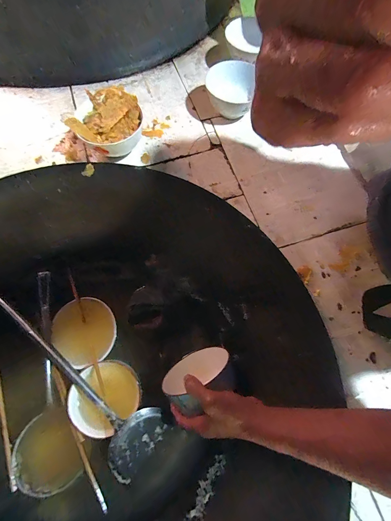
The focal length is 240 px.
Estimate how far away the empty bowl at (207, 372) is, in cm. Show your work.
Endpoints: (167, 398), (229, 354)
Actual span ~ 13.4 cm
Span in pixels = sqrt((229 - 167)**2 + (398 - 354)**2) = 76 px
Distance from the camera = focal length * actual span / span in pixels = 240 * 13.4 / 76 = 42.3 cm
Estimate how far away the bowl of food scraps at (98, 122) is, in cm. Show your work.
Endpoints: (86, 92), (141, 134)
Actual span ~ 13.6 cm
Span in pixels = sqrt((141 - 86)**2 + (134 - 92)**2) = 69 px
Distance from the camera = focal length * actual span / span in pixels = 240 * 13.6 / 69 = 47.3 cm
